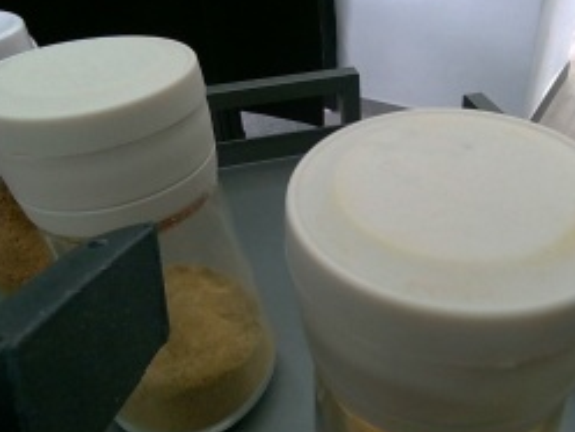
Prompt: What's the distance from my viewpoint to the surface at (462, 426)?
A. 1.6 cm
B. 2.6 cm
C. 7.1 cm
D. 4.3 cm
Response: C

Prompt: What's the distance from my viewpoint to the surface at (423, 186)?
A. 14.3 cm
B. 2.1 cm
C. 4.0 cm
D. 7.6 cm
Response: D

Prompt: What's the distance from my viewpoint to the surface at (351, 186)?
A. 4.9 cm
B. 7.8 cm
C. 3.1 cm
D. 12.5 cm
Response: B

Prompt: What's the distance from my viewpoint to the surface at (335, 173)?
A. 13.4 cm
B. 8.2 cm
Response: B

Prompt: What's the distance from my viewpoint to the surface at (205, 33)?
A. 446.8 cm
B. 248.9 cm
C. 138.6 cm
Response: C

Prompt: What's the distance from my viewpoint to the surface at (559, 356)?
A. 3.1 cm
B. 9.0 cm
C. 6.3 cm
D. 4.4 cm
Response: C

